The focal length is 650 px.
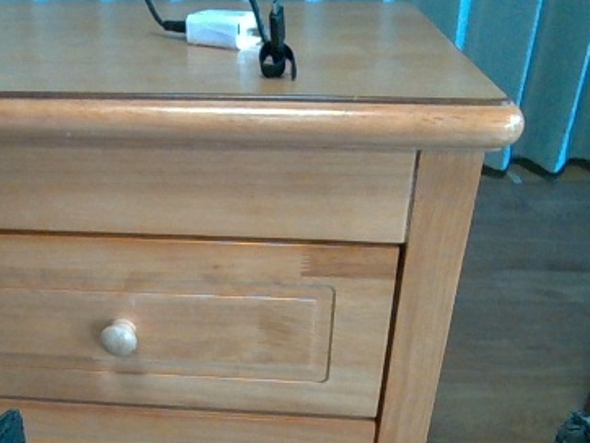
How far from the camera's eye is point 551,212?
4.787 feet

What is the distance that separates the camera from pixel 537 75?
1.636 metres

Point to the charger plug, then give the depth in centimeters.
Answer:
(224, 30), 49.2 centimeters

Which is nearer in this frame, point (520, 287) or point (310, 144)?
point (310, 144)

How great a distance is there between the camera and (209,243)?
0.415 m

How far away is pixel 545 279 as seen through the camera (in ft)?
3.943

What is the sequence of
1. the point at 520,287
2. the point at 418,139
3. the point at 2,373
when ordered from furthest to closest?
the point at 520,287
the point at 2,373
the point at 418,139

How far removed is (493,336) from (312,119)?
0.766 meters

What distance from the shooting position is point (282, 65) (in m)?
0.411

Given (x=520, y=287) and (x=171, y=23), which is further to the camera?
(x=520, y=287)

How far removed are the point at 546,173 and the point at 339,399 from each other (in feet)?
4.451

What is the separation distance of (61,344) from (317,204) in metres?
0.214

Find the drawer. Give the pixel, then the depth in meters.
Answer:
(243, 323), 0.443 meters

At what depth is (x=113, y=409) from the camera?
18.85 inches

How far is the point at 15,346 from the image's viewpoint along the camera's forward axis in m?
0.453

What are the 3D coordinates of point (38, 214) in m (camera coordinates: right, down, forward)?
(-0.165, -0.005, 0.404)

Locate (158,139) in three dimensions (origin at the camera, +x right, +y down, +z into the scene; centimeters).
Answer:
(-7.9, -4.7, 37.3)

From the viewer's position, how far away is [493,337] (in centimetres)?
102.9

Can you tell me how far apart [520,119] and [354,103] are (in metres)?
0.091
